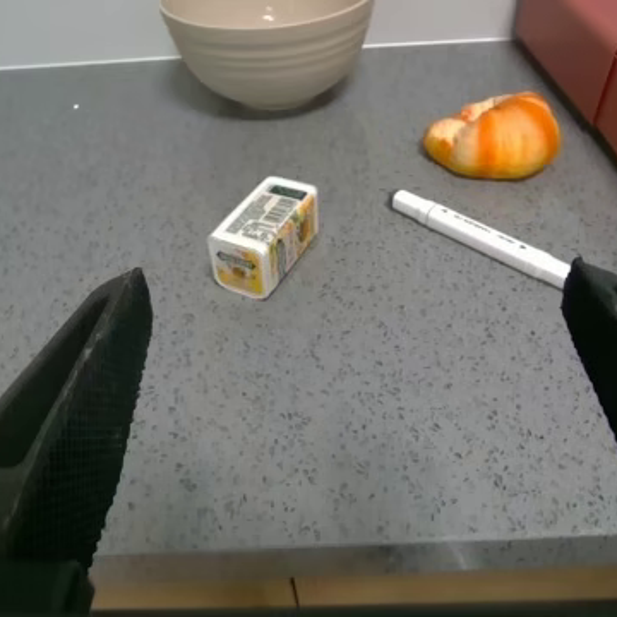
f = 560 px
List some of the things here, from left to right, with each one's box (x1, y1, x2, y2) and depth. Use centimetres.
1. beige bowl: [161, 0, 374, 110], 44.8 cm
2. small white yellow box: [207, 177, 319, 300], 33.1 cm
3. white marker: [392, 190, 571, 290], 35.2 cm

